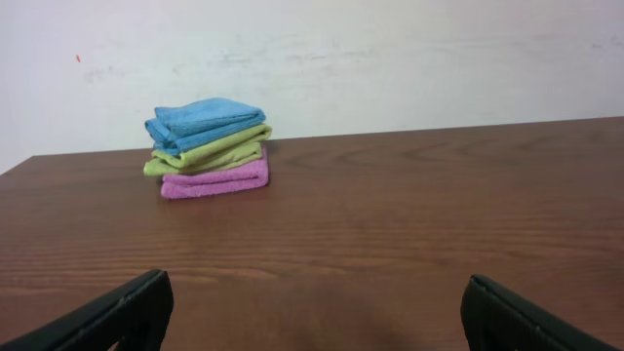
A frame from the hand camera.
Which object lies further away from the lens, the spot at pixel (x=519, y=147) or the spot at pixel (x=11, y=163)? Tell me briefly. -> I'd go with the spot at pixel (x=11, y=163).
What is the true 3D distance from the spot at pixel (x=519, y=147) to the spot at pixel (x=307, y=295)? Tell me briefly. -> Estimated: 18.1in.
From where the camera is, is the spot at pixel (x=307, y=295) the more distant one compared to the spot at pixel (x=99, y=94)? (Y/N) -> N
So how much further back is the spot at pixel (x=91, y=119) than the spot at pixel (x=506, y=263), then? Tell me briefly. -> 13.1in farther.
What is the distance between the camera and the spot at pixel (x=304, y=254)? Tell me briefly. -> I'd estimate 13.7in.
